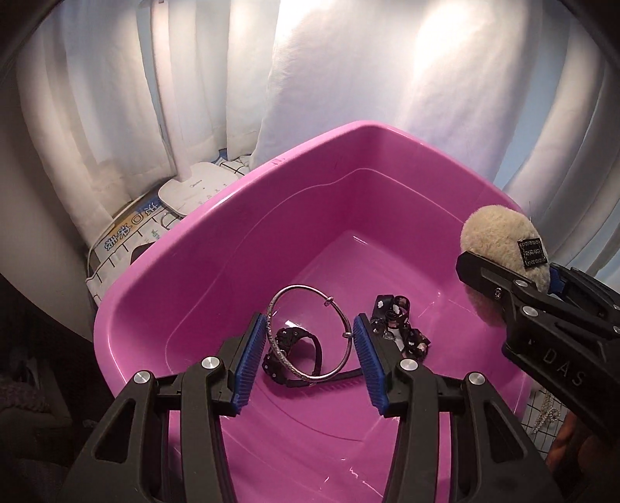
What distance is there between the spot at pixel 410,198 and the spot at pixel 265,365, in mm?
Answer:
272
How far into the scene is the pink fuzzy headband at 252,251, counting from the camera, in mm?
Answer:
not in frame
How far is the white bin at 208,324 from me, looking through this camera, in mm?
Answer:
not visible
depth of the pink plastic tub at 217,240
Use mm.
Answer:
160
